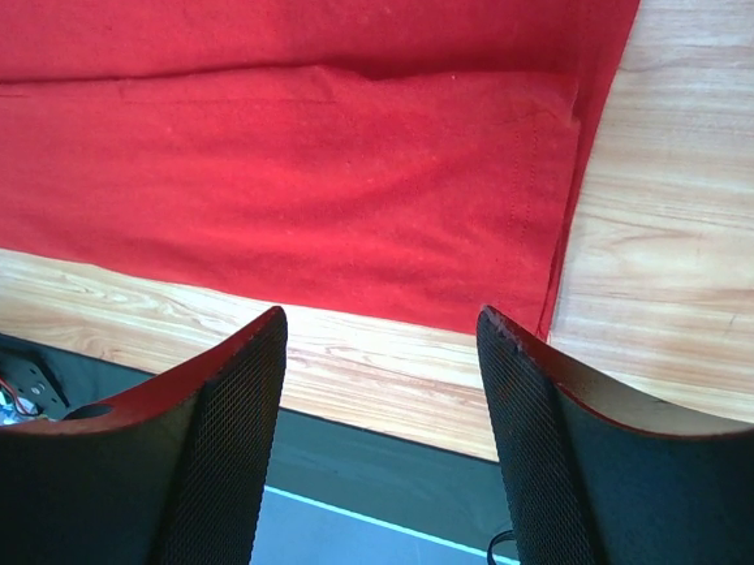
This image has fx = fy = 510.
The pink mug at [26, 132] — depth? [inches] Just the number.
Not in the image
